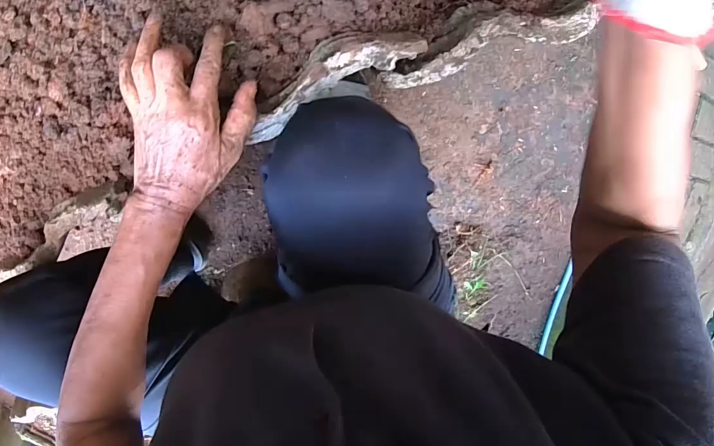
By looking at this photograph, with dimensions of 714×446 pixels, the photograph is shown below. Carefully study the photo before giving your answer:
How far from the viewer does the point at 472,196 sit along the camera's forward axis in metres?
0.788

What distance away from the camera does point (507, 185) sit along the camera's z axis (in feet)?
2.613

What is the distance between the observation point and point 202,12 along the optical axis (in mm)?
295

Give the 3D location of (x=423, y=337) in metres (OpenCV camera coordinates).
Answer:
(0.037, 0.063, 0.211)

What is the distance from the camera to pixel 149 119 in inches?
10.25

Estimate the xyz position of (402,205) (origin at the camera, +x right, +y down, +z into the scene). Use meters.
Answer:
(0.030, -0.011, 0.260)

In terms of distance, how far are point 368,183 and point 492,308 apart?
836 mm

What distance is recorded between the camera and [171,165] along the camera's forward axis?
276 mm

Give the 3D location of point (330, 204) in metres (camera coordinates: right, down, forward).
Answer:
(-0.016, -0.011, 0.234)

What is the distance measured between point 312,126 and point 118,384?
9.41 inches

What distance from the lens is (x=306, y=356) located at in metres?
0.200

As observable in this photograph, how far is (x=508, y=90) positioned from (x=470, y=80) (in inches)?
3.53

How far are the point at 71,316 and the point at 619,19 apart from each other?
437 mm

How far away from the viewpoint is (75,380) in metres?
0.224

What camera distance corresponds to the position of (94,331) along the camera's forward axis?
245 millimetres

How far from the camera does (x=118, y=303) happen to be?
0.256 m
